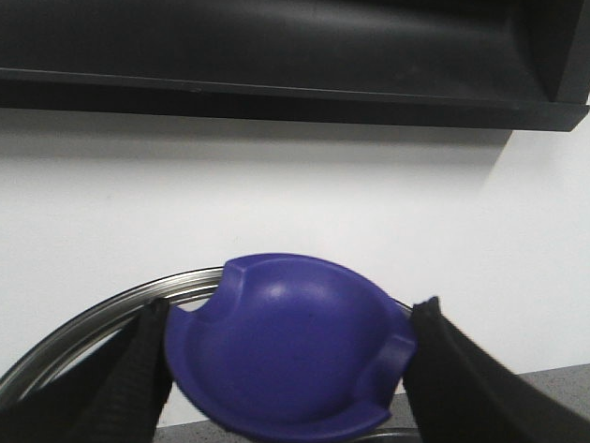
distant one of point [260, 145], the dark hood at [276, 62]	Point [260, 145].
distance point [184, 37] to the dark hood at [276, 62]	62 mm.
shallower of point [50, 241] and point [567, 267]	Point [50, 241].
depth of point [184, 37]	298 mm.
